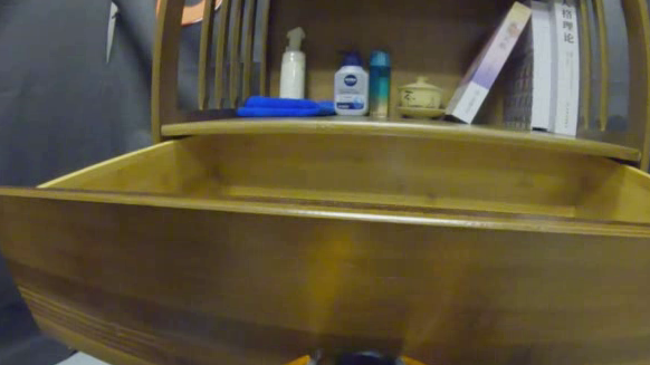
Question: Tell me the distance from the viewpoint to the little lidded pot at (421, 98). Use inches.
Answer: The little lidded pot at (421, 98) sits about 22.4 inches away.

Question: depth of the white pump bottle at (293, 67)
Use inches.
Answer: 25.2 inches or so.

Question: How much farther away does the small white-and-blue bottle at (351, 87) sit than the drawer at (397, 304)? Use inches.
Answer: Around 19.4 inches, I think.

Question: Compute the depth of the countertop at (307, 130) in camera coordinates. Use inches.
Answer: 13.8 inches.

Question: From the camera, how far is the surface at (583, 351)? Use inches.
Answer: It's roughly 4.8 inches from the lens.

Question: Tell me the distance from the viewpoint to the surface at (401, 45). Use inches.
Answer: 25.0 inches from the camera.

